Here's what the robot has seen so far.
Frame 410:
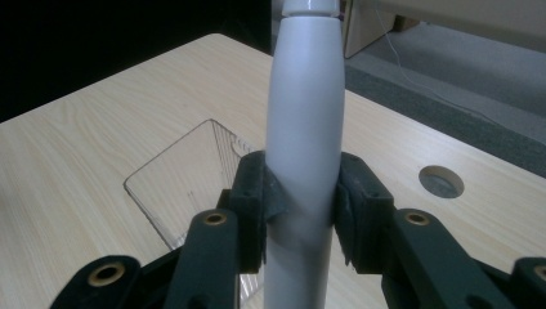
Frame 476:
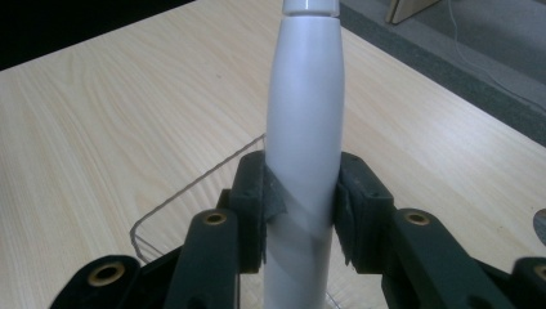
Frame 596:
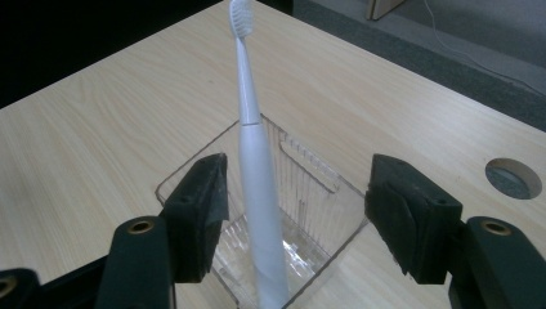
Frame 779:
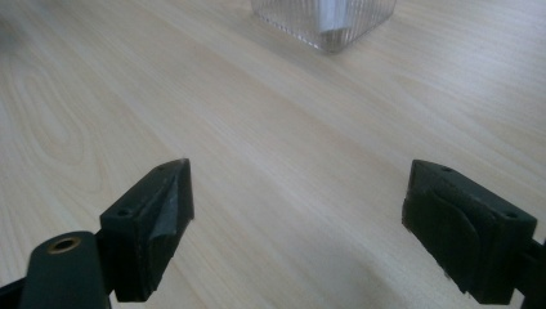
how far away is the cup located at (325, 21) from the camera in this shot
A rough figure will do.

~20 centimeters.

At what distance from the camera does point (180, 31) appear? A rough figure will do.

~26 centimeters.

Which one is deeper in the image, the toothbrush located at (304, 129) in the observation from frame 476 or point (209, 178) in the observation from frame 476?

Point (209, 178) in the observation from frame 476.

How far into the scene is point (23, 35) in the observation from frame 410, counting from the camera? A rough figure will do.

~52 centimeters.

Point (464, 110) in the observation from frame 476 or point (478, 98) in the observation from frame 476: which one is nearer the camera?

Point (464, 110) in the observation from frame 476.

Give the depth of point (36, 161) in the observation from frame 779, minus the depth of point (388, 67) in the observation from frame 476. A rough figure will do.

-18 centimeters.

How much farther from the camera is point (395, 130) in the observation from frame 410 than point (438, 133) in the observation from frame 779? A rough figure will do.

23 centimeters.

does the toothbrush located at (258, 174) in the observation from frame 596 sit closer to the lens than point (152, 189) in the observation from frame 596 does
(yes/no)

Yes.

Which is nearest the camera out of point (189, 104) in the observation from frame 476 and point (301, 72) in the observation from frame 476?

Point (301, 72) in the observation from frame 476.

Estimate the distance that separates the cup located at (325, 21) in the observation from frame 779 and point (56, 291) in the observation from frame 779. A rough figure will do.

~20 centimeters.

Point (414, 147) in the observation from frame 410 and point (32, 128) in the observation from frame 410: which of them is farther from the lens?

Point (32, 128) in the observation from frame 410.

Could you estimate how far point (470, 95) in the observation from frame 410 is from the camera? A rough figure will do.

~151 centimeters.

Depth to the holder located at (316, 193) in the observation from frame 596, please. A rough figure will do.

~20 centimeters.

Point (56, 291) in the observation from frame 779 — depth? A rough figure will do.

~5 centimeters.

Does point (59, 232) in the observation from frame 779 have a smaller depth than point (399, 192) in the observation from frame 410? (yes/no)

Yes.

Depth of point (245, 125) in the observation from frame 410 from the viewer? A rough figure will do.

~42 centimeters.

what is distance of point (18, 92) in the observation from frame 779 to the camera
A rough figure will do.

~23 centimeters.

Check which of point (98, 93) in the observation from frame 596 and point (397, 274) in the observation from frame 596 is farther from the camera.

Point (98, 93) in the observation from frame 596.

